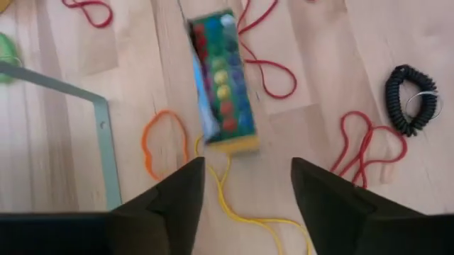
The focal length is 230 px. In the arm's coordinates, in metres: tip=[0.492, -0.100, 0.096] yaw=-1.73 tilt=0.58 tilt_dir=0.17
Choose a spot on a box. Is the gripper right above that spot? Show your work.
Box: pixel (220, 81)
Going straight down, the gripper lands at: (264, 172)
Offset right in the image: about -0.015 m
Offset up in the image: about 0.047 m
Image right, in the arm's axes = (cos(yaw), sin(yaw)) = (cos(-1.73), sin(-1.73)) = (-0.159, -0.987)
Image up, in the arm's axes = (-sin(yaw), cos(yaw)) = (0.987, -0.159)
Move = offset right * image right + offset up * image up = -0.015 * (-0.159, -0.987) + 0.047 * (0.987, -0.159) = (0.049, 0.007) m
Target = tip + move = (0.492, -0.100) + (0.049, 0.007) = (0.541, -0.093) m
Length of the move = sqrt(0.049^2 + 0.007^2) = 0.049 m
Lined up (within 0.02 m)? 0.049 >= 0.02, so no
